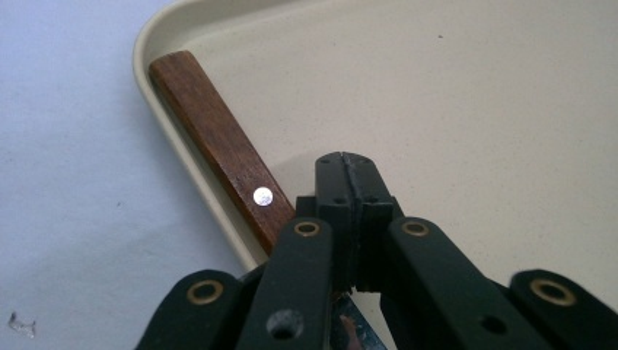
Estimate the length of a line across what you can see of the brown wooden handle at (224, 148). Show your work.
True size: about 1.5 cm
Opposite edges: (208, 159), (245, 134)
Size in the image = sqrt((245 - 208)^2 + (159 - 134)^2) = 45 px
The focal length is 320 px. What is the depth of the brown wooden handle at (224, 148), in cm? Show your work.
Distance = focal length * true size / size in the image = 320 * 1.5 / 45 = 10.7 cm
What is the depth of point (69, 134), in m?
0.106
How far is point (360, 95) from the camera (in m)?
0.138
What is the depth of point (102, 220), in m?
0.097
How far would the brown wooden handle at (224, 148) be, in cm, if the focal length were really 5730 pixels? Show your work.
Distance = focal length * true size / size in the image = 5730 * 1.5 / 45 = 191.0 cm
